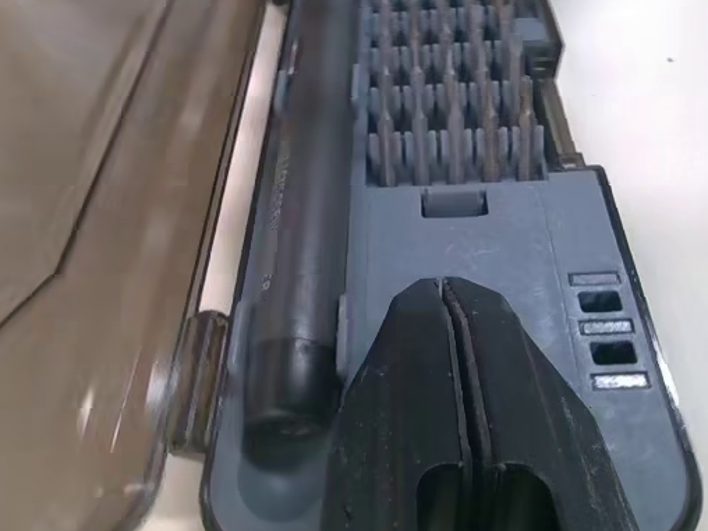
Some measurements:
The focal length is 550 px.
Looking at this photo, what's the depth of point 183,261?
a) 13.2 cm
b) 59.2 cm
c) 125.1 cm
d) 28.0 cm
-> a
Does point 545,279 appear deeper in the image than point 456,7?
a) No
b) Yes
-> a
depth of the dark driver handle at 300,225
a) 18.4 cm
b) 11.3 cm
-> b
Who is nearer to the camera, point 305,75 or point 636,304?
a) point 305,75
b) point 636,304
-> b
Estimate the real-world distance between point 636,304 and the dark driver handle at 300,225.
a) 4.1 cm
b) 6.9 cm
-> b
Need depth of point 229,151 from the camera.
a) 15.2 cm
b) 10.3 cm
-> a
